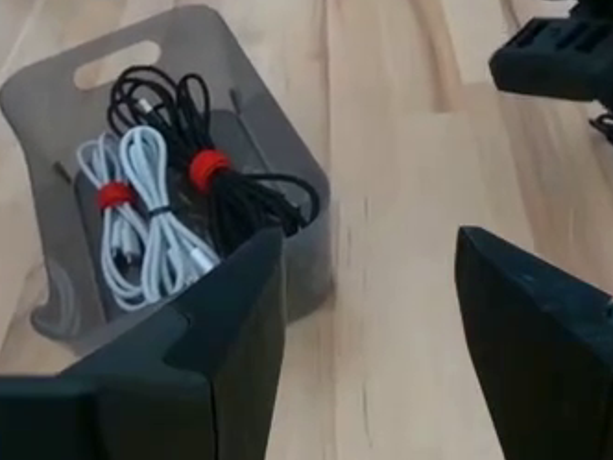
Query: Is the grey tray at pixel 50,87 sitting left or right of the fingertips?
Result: left
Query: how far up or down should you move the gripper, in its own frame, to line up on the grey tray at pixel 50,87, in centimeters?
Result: down: 4 cm
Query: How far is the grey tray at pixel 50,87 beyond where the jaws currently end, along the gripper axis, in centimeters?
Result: 26 cm
